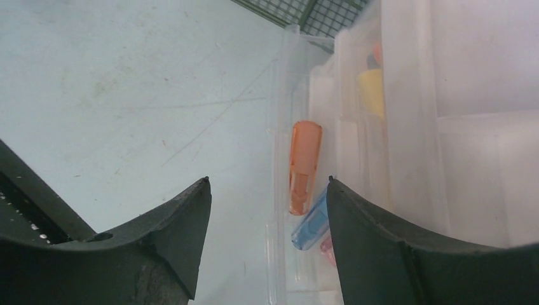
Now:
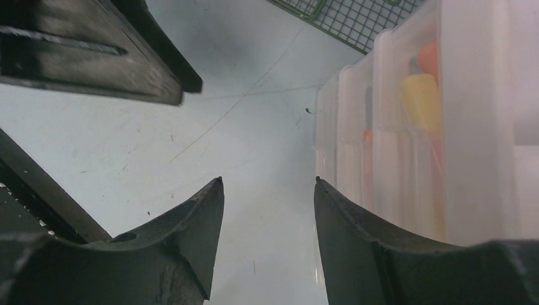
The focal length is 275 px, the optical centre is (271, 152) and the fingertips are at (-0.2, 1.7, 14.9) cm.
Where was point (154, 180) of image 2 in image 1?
[145, 183]
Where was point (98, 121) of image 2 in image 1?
[92, 127]
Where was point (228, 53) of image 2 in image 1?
[218, 62]
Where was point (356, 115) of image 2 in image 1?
[326, 111]
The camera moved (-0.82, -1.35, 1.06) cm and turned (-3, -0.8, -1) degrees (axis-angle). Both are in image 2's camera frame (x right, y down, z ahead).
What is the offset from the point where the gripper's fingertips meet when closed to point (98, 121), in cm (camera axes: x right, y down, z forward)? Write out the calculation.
Match in image 1: (92, 127)
Lens distortion: small
Corrected for the turn = (92, 127) rotated by (3, 0.8, 1) degrees = (97, 110)
Disparity in y = 110 - 121 = -11 px
Pixels from centre = 110 - 152 = -42 px
Depth = (focal length · move down - pixels from centre · move ahead) / disparity = (275 · (-1.35) - (-42) · 1.06) / (-11) = (-371.25 - (-44.52)) / (-11) = -326.73 / (-11) = 29.7 cm
Right of the camera ≈ -18.9 cm
Down from the camera ≈ -3.4 cm
From the fingertips = (right, down, depth) - fingertips = (-18.9, -3.4, 29.7) - (-0.2, 1.7, 14.9) = (-18.7, -5.1, 14.8) cm
Is that point where the fingertips would close? no
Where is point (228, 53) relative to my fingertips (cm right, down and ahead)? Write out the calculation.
Match in image 1: (218, 62)
Lens distortion: small
Corrected for the turn = (218, 62) rotated by (3, 0.8, 1) degrees = (223, 45)
Disparity in y = 45 - 53 = -8 px, too small to triangulate
Depth ≈ 32.1 cm
Right of the camera = (x - centre x) · depth / focal length = (228 - 271) · 32.1 / 275 = -5.0 cm
Down from the camera = (y - centre y) · depth / focal length = (53 - 152) · 32.1 / 275 = -11.6 cm
From the fingertips = (right, down, depth) - fingertips = (-5.0, -11.6, 32.1) - (-0.2, 1.7, 14.9) = (-4.8, -13.3, 17.2) cm
Is that point where the fingertips would close? no
